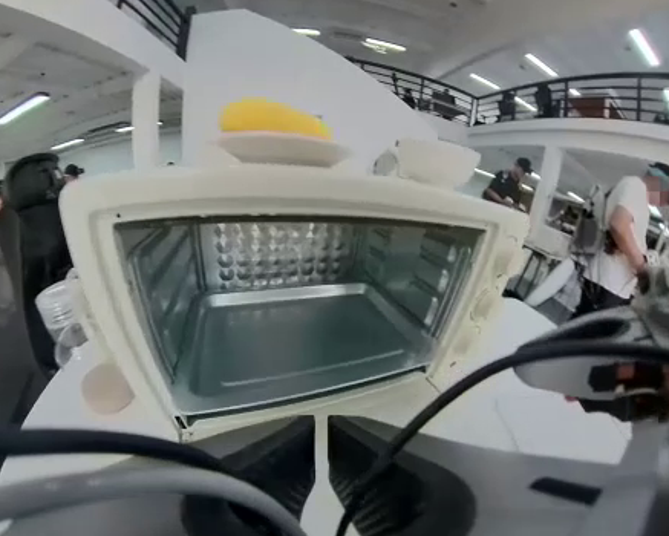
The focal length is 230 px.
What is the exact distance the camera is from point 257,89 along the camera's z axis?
277.8 cm

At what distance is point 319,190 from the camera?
0.454ft

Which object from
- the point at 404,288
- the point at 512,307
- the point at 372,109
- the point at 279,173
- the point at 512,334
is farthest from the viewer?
the point at 372,109

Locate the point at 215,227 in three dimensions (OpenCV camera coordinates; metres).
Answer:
(-0.194, -0.071, 0.352)

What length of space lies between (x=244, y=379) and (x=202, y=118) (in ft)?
12.720

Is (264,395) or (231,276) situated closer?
(264,395)

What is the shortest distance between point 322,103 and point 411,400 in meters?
3.744

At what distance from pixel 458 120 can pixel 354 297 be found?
20.296 ft

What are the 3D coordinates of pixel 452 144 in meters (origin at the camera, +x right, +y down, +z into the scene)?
(0.129, -0.137, 0.230)

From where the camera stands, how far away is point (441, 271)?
0.283 metres

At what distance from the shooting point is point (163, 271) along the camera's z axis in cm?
18.8

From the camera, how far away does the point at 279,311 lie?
0.339m

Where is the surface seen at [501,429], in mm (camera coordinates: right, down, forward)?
(251, 226, 248)

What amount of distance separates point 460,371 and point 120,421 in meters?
0.530

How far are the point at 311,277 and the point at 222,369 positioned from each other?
0.267 meters

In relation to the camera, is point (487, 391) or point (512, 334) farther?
point (512, 334)

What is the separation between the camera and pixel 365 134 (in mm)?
3293

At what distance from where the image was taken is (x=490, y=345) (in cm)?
44.1

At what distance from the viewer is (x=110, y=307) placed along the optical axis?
111 millimetres

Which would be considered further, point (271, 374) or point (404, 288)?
point (404, 288)

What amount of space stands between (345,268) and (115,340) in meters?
0.405

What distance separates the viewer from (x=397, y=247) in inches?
14.49

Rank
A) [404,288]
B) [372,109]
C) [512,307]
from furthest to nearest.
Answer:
[372,109] → [512,307] → [404,288]
